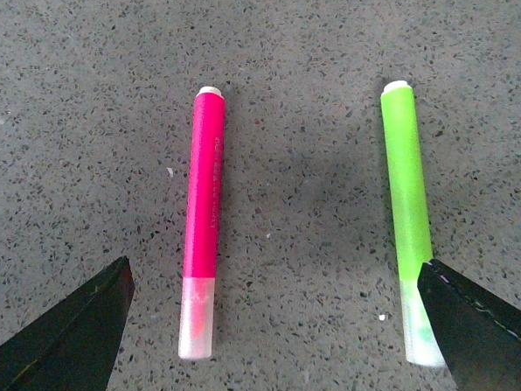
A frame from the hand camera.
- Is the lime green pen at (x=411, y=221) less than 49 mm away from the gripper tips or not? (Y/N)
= N
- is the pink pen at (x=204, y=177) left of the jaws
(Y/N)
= Y
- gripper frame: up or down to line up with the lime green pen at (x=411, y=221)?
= down
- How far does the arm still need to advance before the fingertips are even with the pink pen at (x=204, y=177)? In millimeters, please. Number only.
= 72
